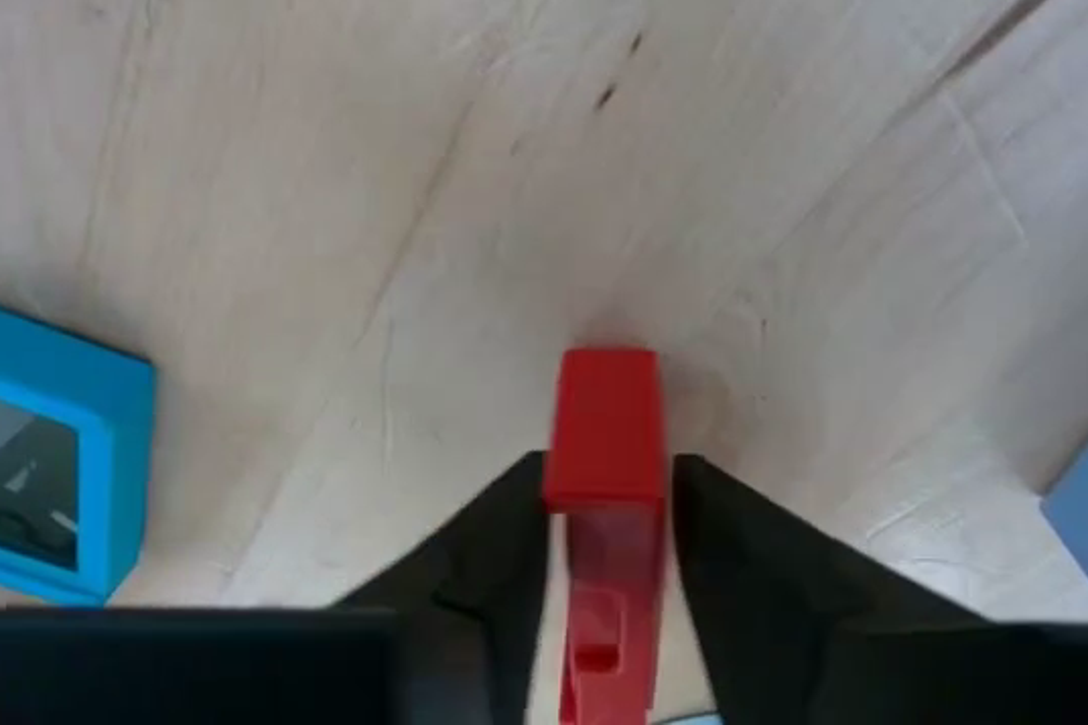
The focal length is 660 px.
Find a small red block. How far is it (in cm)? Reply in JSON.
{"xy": [607, 409], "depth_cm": 9.7}
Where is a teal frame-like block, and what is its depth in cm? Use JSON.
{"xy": [25, 451], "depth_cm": 12.4}
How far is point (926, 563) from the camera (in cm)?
13.5
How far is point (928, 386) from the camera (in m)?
0.111
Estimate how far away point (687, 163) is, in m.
0.094
